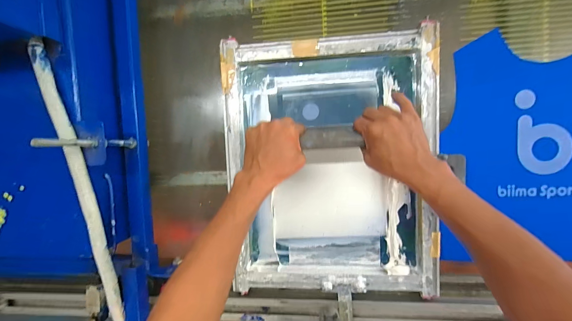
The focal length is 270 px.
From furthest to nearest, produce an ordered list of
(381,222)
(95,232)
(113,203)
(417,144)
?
(381,222) → (113,203) → (95,232) → (417,144)

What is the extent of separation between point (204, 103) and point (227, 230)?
0.31 metres

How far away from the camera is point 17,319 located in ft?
5.85

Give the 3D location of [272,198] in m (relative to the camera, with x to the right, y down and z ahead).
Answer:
(-0.028, 0.078, 0.556)

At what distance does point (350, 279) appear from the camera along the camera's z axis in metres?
0.52

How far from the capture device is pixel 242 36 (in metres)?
0.54

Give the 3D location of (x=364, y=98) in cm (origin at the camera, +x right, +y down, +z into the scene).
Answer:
(15.0, -11.9, 51.5)

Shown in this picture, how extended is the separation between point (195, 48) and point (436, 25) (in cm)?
45.7

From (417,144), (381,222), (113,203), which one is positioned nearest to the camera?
(417,144)

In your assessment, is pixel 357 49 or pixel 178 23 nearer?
pixel 357 49

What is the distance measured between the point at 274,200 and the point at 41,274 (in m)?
0.60

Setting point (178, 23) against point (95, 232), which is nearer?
point (95, 232)

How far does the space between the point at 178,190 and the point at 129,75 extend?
244mm

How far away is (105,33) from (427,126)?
0.60 meters

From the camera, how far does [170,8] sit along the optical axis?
0.55 meters

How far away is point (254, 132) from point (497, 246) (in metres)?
0.33

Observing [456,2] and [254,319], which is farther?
[254,319]

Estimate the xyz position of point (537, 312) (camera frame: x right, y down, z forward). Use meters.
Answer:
(0.252, 0.152, 0.270)

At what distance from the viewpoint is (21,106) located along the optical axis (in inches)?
20.05

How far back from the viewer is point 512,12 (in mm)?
498

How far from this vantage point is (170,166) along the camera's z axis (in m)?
0.58

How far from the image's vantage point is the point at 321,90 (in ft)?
1.76

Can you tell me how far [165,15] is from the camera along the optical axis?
1.808ft
